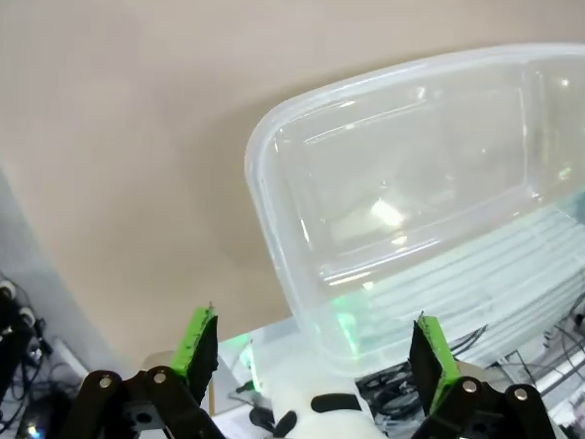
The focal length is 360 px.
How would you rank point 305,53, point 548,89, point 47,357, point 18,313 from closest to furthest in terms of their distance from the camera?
point 305,53 < point 548,89 < point 18,313 < point 47,357

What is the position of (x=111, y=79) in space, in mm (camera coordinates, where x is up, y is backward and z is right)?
(109, -241, -140)

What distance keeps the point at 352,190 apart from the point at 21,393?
174.9 centimetres

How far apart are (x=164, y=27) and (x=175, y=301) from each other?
24.2 centimetres

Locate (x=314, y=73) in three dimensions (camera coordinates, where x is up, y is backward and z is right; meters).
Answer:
(0.115, -0.268, 0.017)

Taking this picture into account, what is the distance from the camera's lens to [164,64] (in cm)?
24.5

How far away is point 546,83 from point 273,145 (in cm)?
30.7

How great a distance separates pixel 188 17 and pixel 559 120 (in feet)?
1.308

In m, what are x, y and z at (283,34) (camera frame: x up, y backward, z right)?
(0.143, -0.252, -0.007)

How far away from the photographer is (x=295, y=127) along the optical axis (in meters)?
0.283

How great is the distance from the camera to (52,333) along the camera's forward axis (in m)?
1.289

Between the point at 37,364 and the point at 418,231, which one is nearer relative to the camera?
the point at 418,231

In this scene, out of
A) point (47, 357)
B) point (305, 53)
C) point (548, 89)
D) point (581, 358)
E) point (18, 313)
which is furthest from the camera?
point (47, 357)

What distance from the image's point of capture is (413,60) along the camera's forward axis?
0.905 ft

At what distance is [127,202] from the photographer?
28.1cm

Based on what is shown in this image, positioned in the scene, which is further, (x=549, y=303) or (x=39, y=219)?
(x=549, y=303)

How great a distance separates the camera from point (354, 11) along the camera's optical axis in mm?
253

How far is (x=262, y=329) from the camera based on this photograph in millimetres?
494

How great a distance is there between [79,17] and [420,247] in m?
0.376

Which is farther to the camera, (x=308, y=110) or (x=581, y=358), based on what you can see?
(x=581, y=358)

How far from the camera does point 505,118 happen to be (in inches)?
12.25

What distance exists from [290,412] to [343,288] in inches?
6.47

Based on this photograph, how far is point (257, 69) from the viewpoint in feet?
0.853
